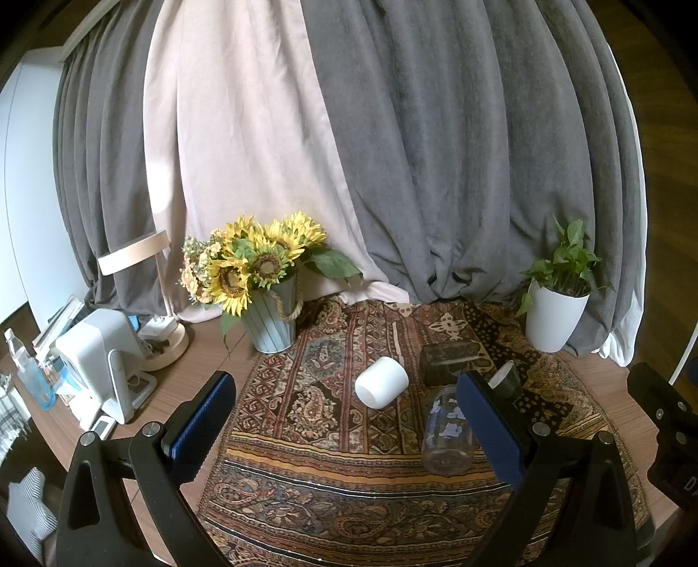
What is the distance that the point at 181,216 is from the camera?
0.60 meters

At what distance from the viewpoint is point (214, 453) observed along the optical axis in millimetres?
323

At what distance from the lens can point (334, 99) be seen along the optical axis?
44.9cm

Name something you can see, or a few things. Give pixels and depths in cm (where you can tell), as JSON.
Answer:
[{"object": "white cup", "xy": [381, 387], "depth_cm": 38.4}, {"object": "clear glass cup", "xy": [448, 429]}, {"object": "dark transparent box", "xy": [449, 357]}, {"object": "white plant pot", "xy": [554, 315], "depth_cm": 40.7}, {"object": "lamp", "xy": [163, 336], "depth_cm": 54.0}, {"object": "sunflower pot", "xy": [268, 320], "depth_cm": 50.1}]

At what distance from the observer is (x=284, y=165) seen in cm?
49.1

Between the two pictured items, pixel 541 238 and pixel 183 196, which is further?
pixel 183 196

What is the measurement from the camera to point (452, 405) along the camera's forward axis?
1.033ft

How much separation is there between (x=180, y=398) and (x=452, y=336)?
58.7cm

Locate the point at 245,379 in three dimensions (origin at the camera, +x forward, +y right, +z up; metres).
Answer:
(0.478, -0.195, -0.165)

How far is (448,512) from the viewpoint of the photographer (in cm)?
23.0

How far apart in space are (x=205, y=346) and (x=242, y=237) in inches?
11.80

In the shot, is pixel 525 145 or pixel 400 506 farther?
pixel 525 145

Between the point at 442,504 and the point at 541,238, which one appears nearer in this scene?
the point at 442,504

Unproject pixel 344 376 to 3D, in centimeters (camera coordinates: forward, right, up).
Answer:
(47.8, -0.3, -14.9)

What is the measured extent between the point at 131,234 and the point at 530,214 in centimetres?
106.0

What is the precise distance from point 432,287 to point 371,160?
0.32 meters

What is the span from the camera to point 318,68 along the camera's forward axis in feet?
1.40

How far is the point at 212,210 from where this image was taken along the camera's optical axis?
1.815 feet
